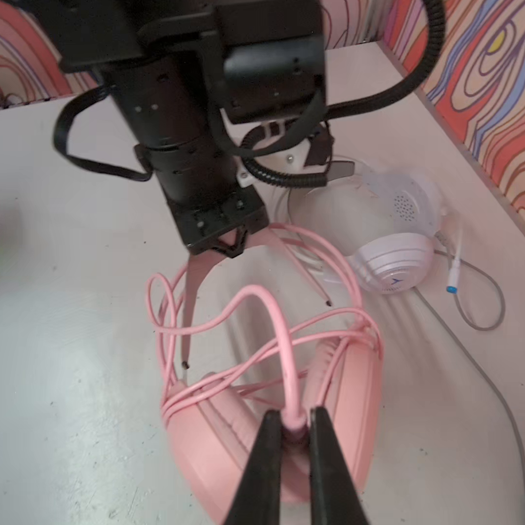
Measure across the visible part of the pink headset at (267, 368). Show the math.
Real size ≈ 15.6 cm
Opposite edges: (161, 395), (380, 340)
Size in the image = √((380 − 161)² + (395 − 340)²) = 226 px
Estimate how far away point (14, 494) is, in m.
0.303
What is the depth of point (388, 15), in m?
0.698
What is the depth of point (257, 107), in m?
0.183
